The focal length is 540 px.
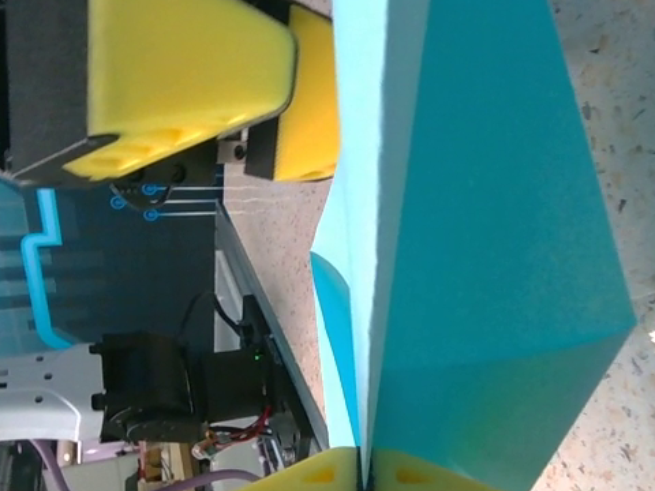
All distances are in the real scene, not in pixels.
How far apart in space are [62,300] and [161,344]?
1.171 feet

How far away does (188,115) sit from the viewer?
109 millimetres

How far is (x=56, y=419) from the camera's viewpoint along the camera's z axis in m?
0.392

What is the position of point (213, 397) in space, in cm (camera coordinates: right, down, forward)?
(-9.7, 13.0, 45.6)

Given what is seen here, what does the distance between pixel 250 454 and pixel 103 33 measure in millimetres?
528

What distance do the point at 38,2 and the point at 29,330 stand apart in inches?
28.74

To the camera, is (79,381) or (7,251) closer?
(79,381)

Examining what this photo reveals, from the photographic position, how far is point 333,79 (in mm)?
167

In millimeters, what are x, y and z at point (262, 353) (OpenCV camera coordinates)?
(-60, 101, 496)

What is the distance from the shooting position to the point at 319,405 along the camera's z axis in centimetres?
39.0

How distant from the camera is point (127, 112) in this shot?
10.8cm

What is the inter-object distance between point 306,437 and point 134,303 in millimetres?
447

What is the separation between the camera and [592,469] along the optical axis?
0.151m

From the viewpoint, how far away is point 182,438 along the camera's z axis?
43.3cm

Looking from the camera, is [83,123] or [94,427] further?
[94,427]

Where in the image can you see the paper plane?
(466, 203)

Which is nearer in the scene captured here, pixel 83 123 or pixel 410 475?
pixel 410 475

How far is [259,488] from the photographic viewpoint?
0.238 feet
